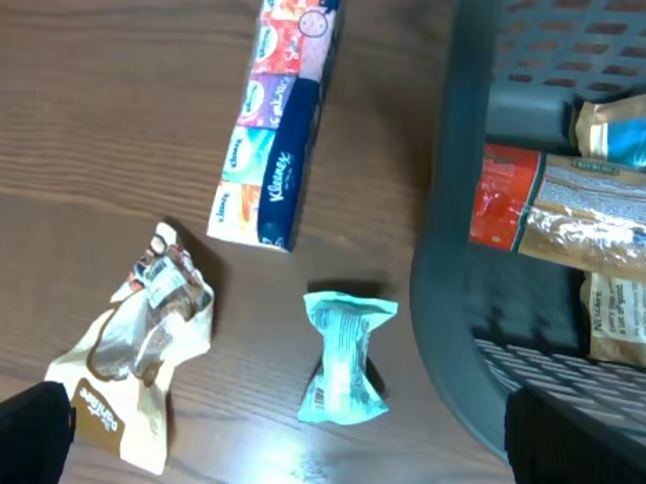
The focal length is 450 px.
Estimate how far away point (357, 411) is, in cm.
39.1
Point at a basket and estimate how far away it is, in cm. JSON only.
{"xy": [542, 53], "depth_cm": 35.0}
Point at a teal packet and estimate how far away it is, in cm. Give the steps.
Position in the image: (343, 401)
Endpoints: (342, 424), (351, 297)
Span in the image = sqrt((351 - 342)^2 + (424 - 297)^2) = 127 px
Actual span: about 11.1 cm
Distance = focal length * actual span / span in the image = 450 * 11.1 / 127 = 39.3 cm
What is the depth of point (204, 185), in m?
0.476
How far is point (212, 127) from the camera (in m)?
0.483
